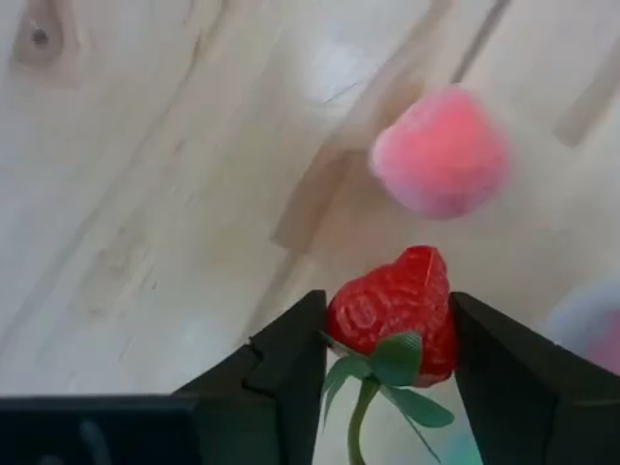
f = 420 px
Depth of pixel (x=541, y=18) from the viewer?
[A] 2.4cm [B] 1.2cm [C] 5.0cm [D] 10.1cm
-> [D] 10.1cm
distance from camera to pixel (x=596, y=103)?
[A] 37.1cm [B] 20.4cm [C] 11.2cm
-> [C] 11.2cm
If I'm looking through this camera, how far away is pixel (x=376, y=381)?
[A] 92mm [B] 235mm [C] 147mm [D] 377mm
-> [A] 92mm
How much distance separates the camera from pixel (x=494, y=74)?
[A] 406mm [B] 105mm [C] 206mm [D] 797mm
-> [B] 105mm
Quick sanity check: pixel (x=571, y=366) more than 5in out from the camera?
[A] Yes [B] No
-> [B] No
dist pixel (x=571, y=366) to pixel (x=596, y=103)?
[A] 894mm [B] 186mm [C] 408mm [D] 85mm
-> [D] 85mm
